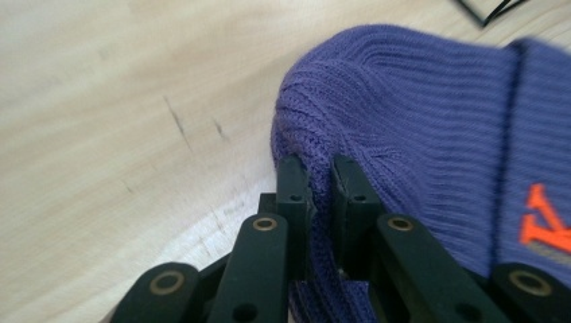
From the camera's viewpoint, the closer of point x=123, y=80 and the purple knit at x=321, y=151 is the purple knit at x=321, y=151.
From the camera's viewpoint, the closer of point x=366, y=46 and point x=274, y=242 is point x=274, y=242.
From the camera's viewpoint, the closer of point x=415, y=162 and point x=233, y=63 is point x=415, y=162.
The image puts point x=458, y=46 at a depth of 18 centimeters.
